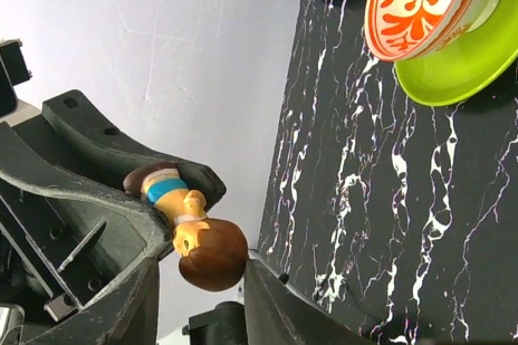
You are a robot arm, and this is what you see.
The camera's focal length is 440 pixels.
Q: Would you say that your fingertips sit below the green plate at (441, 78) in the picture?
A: yes
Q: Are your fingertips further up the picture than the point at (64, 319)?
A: yes
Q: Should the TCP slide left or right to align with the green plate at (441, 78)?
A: right
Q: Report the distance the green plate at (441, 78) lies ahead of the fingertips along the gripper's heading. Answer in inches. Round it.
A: 9
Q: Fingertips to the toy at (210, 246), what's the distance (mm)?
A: 14
